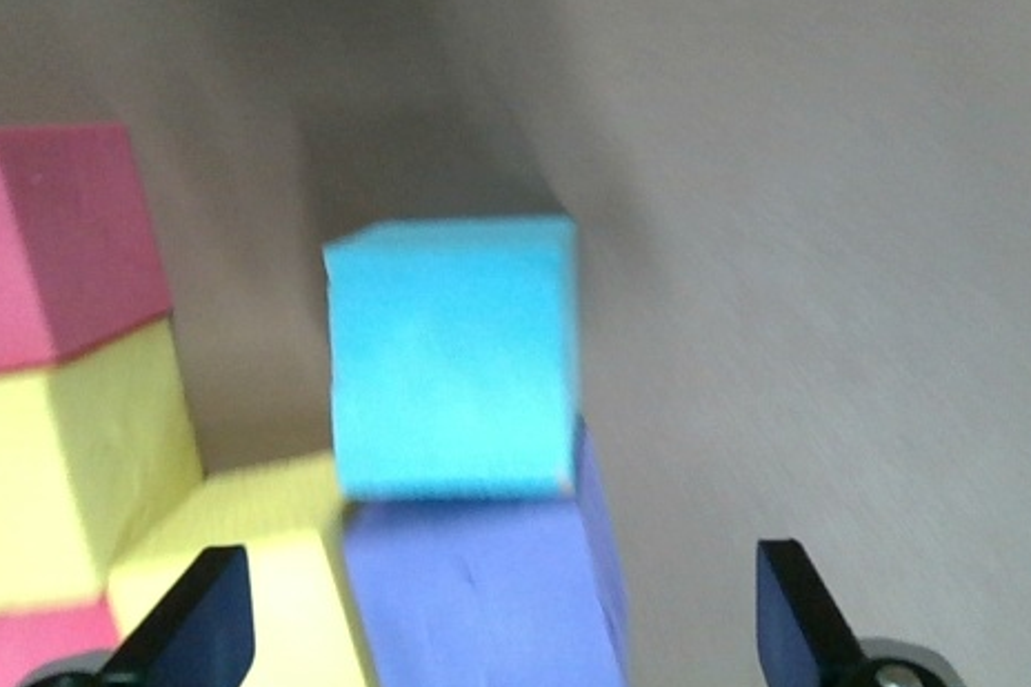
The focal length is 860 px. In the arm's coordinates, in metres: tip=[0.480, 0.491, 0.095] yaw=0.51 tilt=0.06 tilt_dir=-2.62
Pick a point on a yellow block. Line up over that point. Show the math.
Yellow block: pixel (3, 490)
Going straight down, the gripper lands at: (523, 480)
Gap right in the picture ≈ -0.127 m
Gap up in the picture ≈ -0.004 m
Picture right, in the arm's axes = (cos(yaw), sin(yaw)) = (cos(0.51), sin(0.51)) = (0.873, 0.488)
Picture up, in the arm's axes = (-sin(yaw), cos(yaw)) = (-0.488, 0.873)
Move = gap right * picture right + gap up * picture up = -0.127 * (0.873, 0.488) + (-0.004) * (-0.488, 0.873) = (-0.109, -0.065) m
Goal = tip + move = (0.480, 0.491) + (-0.109, -0.065) = (0.371, 0.426) m
Distance to move = sqrt((-0.109)^2 + (-0.065)^2) = 0.127 m
Lined up before moving (within 0.02 m)? 0.127 >= 0.02, so no
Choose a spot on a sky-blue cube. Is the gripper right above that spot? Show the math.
Sky-blue cube: pixel (452, 312)
Going straight down, the gripper lands at: (523, 480)
Gap right in the picture ≈ -0.016 m
Gap up in the picture ≈ 0.040 m
Picture right, in the arm's axes = (cos(yaw), sin(yaw)) = (cos(0.51), sin(0.51)) = (0.873, 0.488)
Picture up, in the arm's axes = (-sin(yaw), cos(yaw)) = (-0.488, 0.873)
Move = gap right * picture right + gap up * picture up = -0.016 * (0.873, 0.488) + 0.040 * (-0.488, 0.873) = (-0.033, 0.027) m
Goal = tip + move = (0.480, 0.491) + (-0.033, 0.027) = (0.447, 0.518) m
Distance to move = sqrt((-0.033)^2 + 0.027^2) = 0.043 m
Lined up (within 0.02 m)? 0.043 >= 0.02, so no
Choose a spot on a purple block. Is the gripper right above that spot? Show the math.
Purple block: pixel (492, 603)
Going straight down, the gripper lands at: (523, 480)
Gap right in the picture ≈ -0.011 m
Gap up in the picture ≈ -0.038 m
Picture right, in the arm's axes = (cos(yaw), sin(yaw)) = (cos(0.51), sin(0.51)) = (0.873, 0.488)
Picture up, in the arm's axes = (-sin(yaw), cos(yaw)) = (-0.488, 0.873)
Move = gap right * picture right + gap up * picture up = -0.011 * (0.873, 0.488) + (-0.038) * (-0.488, 0.873) = (0.009, -0.039) m
Goal = tip + move = (0.480, 0.491) + (0.009, -0.039) = (0.489, 0.452) m
Distance to move = sqrt(0.009^2 + (-0.039)^2) = 0.040 m
Lined up (within 0.02 m)? 0.040 >= 0.02, so no
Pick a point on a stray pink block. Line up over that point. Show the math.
Stray pink block: pixel (3, 247)
Going straight down, the gripper lands at: (523, 480)
Gap right in the picture ≈ -0.125 m
Gap up in the picture ≈ 0.055 m
Picture right, in the arm's axes = (cos(yaw), sin(yaw)) = (cos(0.51), sin(0.51)) = (0.873, 0.488)
Picture up, in the arm's axes = (-sin(yaw), cos(yaw)) = (-0.488, 0.873)
Move = gap right * picture right + gap up * picture up = -0.125 * (0.873, 0.488) + 0.055 * (-0.488, 0.873) = (-0.136, -0.013) m
Goal = tip + move = (0.480, 0.491) + (-0.136, -0.013) = (0.344, 0.478) m
Distance to move = sqrt((-0.136)^2 + (-0.013)^2) = 0.137 m
Lined up before moving (within 0.02 m)? 0.137 >= 0.02, so no
